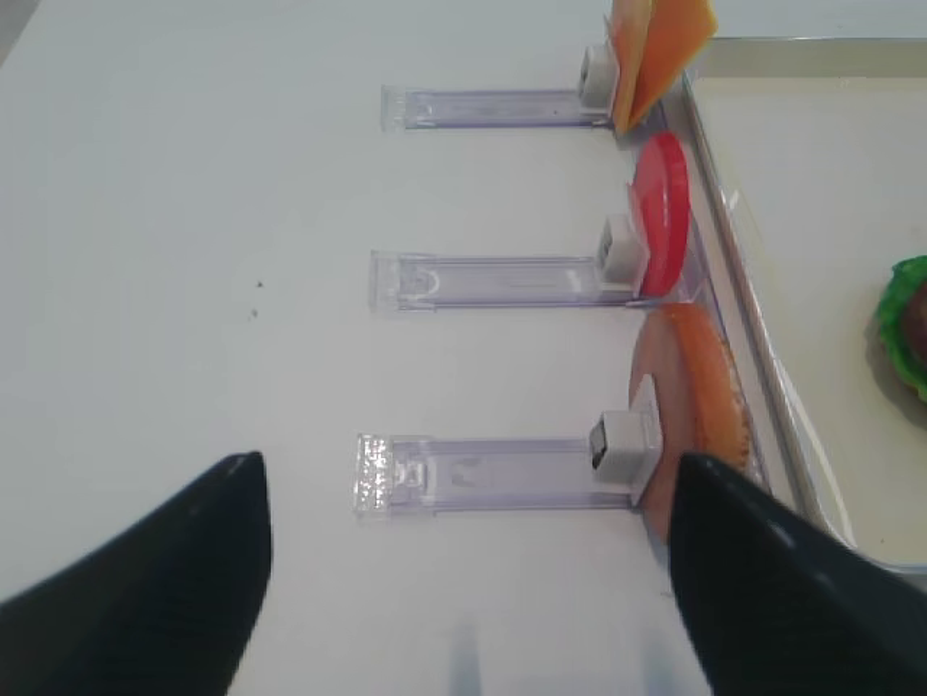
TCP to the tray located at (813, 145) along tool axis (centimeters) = 37
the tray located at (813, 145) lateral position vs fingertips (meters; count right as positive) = 0.23
